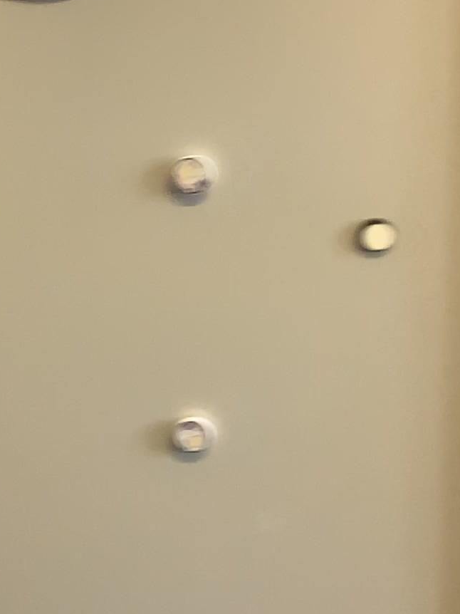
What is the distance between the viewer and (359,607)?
3.22ft

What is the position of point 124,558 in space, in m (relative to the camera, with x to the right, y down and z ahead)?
(-0.09, 0.21, 0.96)

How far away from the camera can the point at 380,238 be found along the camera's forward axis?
85 cm

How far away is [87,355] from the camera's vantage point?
89cm

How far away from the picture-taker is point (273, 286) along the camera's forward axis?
2.86ft

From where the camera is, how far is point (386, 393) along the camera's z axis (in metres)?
0.91

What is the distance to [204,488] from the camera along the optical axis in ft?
3.07

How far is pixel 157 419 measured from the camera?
2.99ft

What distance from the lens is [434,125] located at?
0.82 m

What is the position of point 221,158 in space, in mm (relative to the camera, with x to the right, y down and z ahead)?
(-7, -109, 829)

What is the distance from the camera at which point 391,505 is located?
3.10 feet
